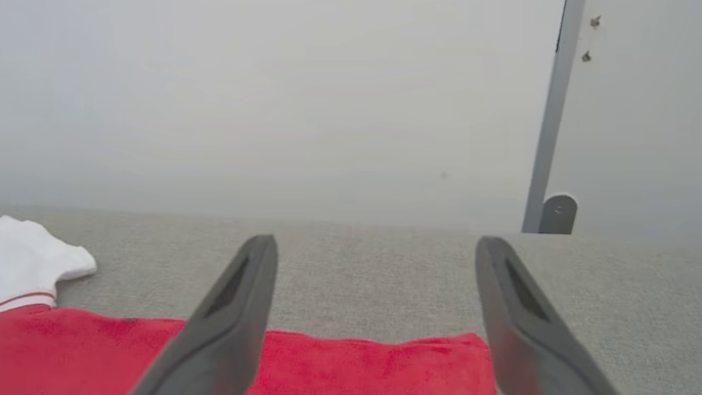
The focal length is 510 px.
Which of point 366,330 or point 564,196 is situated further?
point 564,196

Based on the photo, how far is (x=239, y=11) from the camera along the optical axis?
0.51 m

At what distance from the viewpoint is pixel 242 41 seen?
524mm

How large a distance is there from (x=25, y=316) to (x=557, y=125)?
51.1 centimetres

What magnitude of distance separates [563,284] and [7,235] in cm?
40.6

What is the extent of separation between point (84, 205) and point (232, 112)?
25.6cm

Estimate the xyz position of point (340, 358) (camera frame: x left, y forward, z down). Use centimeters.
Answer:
(0.6, 29.1, 9.0)

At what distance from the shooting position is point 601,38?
51.4 centimetres

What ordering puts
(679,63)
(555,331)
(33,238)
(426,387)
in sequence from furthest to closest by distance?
1. (679,63)
2. (33,238)
3. (426,387)
4. (555,331)

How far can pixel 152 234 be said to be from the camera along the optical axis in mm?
415

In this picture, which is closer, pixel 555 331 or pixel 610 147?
pixel 555 331

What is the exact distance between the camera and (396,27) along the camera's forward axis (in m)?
0.50

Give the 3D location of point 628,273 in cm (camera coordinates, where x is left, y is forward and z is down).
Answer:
(-19.9, 36.1, 5.5)

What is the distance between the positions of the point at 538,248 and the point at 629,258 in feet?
0.22

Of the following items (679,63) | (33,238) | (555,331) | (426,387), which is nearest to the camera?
(555,331)

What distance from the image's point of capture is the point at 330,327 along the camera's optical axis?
1.028 ft

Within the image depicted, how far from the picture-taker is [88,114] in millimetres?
596

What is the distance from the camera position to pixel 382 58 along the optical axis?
0.52 m

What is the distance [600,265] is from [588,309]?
0.05 meters

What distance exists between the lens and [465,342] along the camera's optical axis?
301 mm

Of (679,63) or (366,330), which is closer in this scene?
(366,330)

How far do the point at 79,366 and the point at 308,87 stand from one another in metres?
0.34

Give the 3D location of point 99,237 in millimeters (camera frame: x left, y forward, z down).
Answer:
(199, 411, 32)
